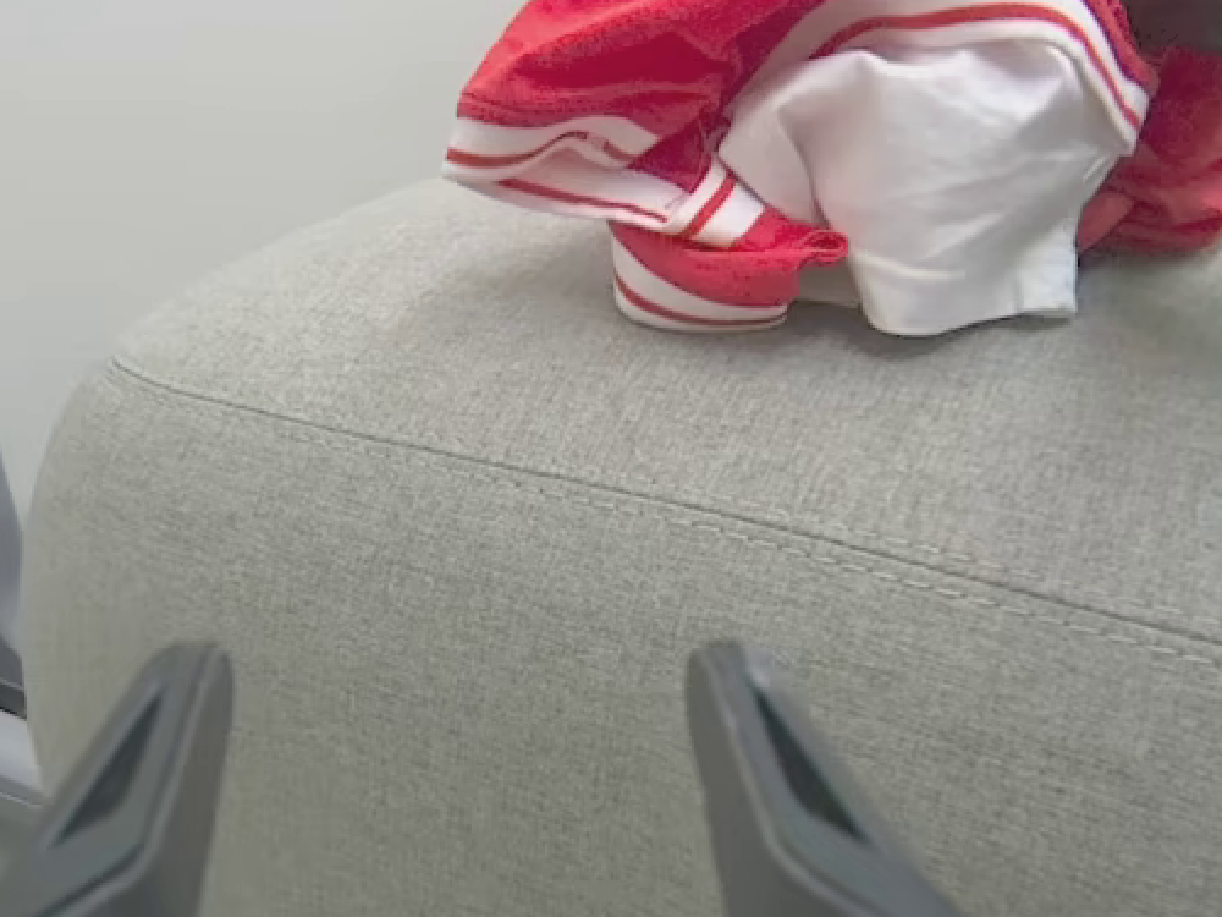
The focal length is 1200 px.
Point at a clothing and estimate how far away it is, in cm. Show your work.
Pixel: (827, 81)
Endpoints: (455, 131), (1132, 34)
Apparent span = √((1132 - 455)² + (131 - 34)²) = 684 px
True span ≈ 16.8 cm
Distance = focal length · true span / apparent span = 1200 · 16.8 / 684 = 29.5 cm
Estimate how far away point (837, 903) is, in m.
0.078
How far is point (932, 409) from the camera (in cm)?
28.6
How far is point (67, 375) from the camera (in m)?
0.720
